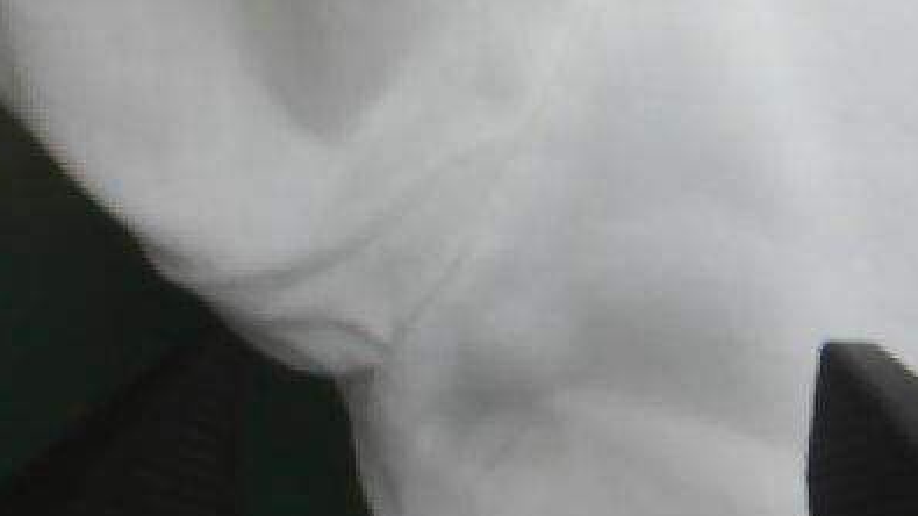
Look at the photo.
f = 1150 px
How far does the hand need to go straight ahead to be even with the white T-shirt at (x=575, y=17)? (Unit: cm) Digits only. 3.6
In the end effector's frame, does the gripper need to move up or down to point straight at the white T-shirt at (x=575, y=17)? up
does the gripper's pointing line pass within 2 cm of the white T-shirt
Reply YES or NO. NO.
